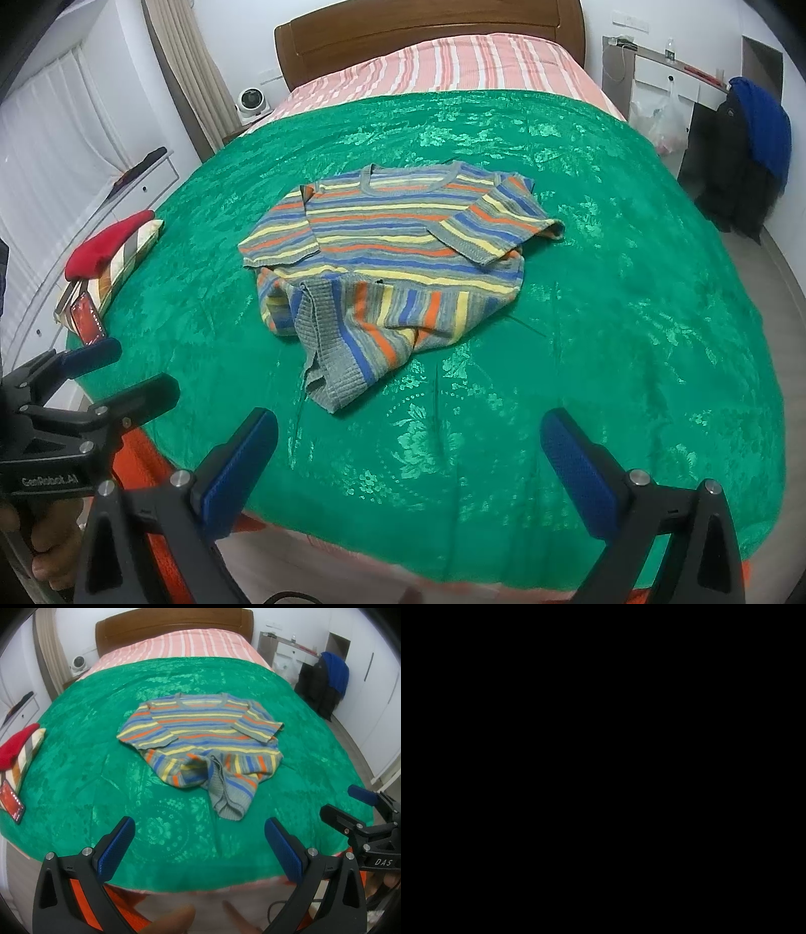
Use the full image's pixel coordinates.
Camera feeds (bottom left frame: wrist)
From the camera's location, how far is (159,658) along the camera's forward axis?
2.793 feet

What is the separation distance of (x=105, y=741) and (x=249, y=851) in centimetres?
46.4

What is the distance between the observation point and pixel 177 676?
2.165ft

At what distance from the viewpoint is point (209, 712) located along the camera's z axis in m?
0.481

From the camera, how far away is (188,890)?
224mm

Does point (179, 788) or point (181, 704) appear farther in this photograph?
point (181, 704)

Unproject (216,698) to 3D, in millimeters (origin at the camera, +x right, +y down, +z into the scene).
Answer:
(68, -288, 537)

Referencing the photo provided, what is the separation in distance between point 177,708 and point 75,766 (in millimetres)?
374

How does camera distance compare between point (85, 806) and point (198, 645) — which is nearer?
point (85, 806)

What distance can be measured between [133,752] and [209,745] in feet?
0.644

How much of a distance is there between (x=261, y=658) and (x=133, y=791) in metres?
1.613

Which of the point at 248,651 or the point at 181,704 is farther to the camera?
the point at 248,651

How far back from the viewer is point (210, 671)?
27.79 inches

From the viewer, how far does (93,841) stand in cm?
24.2

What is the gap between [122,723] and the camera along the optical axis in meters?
0.432

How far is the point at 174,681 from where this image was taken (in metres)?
0.615

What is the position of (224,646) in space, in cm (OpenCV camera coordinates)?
(25.2, -123.8, 110.7)

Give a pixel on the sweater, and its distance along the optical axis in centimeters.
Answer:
(200, 738), 40.6 centimeters
